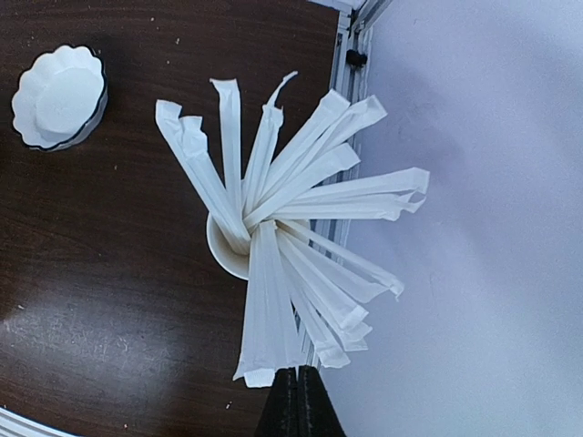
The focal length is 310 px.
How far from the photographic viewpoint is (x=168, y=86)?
346 millimetres

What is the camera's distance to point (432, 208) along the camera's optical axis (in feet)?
0.87

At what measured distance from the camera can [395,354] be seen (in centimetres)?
26.7

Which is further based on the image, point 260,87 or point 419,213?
point 260,87

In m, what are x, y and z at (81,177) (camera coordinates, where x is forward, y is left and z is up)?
(0.314, 0.263, 0.048)

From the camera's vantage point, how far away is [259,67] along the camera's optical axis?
378 mm

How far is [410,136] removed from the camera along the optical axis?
0.32 m

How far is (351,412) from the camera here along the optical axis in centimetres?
30.9

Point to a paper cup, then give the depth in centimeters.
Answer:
(223,254), 25.1 centimeters

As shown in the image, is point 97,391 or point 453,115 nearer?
point 453,115

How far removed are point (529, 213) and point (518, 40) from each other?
0.14 metres

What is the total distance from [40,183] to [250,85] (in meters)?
0.30

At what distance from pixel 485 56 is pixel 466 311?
0.695ft

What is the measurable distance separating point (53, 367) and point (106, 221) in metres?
0.22

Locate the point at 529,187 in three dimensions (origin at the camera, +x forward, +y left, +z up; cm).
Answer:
(16.3, -15.4, 1.9)

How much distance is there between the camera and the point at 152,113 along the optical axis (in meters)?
0.34

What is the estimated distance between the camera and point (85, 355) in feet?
0.99

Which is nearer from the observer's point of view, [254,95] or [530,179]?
[530,179]
